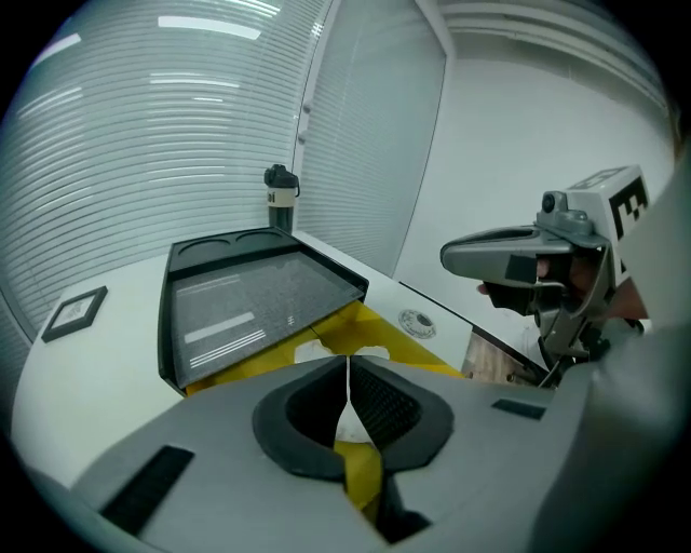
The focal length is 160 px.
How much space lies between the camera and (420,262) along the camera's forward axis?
130.8 centimetres

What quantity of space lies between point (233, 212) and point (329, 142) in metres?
0.410

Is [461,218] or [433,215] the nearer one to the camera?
[461,218]

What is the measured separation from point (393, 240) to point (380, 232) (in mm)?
229

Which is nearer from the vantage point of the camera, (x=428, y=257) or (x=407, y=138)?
(x=407, y=138)

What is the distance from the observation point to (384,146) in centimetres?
66.6

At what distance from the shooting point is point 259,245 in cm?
22.6

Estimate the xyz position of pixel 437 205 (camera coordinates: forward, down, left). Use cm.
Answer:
(108.5, -53.7, -69.2)

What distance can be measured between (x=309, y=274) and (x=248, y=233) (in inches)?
6.00

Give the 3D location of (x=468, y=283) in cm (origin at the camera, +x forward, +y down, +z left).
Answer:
(111.0, 5.6, -95.7)

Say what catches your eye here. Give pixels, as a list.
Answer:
- paper (314,350)

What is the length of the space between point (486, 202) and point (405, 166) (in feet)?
2.073

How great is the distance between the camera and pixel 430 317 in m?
0.269

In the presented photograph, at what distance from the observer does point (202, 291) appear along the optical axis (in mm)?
141

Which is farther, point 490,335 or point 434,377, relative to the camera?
point 490,335

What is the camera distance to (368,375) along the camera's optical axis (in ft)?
0.266

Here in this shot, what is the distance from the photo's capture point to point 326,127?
17.64 inches

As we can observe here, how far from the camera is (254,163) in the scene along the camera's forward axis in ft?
1.197
